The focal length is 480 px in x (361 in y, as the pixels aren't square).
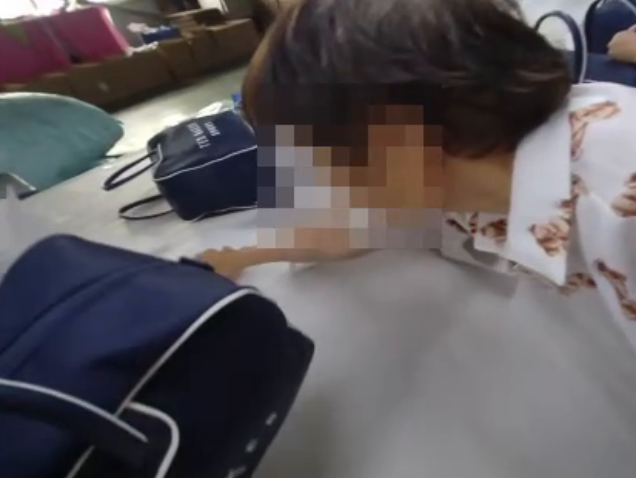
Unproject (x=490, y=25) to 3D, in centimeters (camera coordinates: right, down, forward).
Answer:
(10.4, -16.9, 27.8)

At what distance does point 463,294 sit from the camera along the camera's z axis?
73.8 centimetres

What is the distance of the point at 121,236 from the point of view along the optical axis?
4.263 feet

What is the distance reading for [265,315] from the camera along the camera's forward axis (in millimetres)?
367

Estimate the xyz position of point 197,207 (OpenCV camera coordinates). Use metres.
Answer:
(-0.281, -0.099, 1.156)

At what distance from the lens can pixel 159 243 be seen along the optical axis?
1.211 m

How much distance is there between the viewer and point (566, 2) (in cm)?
152.9

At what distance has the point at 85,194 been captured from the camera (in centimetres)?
141.1

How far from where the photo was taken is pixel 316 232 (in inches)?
31.50

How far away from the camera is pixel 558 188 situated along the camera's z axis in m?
0.318

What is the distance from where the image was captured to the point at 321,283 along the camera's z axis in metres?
0.847

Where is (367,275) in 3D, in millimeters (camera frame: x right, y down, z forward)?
(88, 83, 832)

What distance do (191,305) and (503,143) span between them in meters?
0.250

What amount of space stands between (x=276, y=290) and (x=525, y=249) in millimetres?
565
